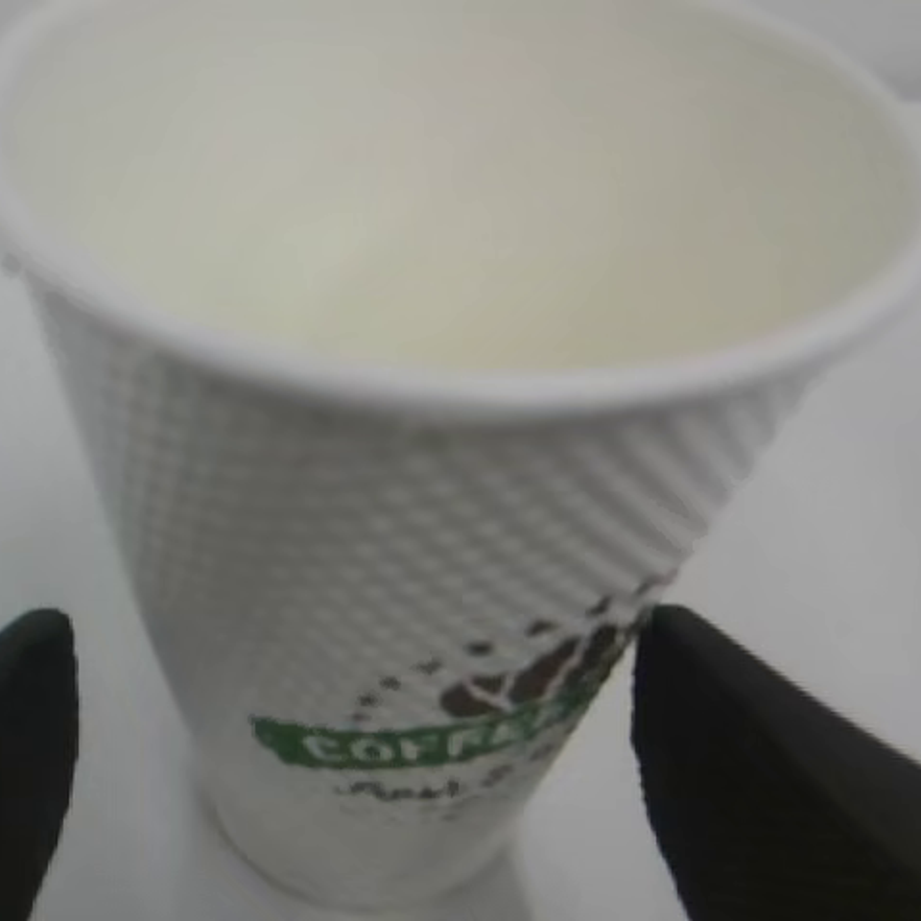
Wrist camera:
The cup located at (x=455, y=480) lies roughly 64 millimetres from the fingertips.
